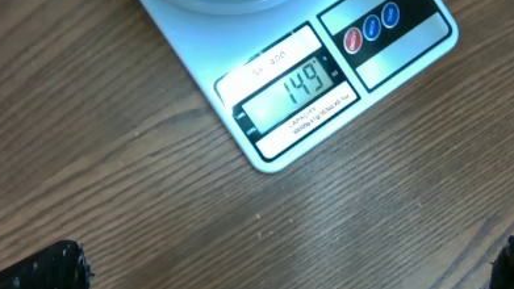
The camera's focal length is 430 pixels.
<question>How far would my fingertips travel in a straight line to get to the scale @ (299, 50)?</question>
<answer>169 mm</answer>
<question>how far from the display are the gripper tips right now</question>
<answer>160 mm</answer>
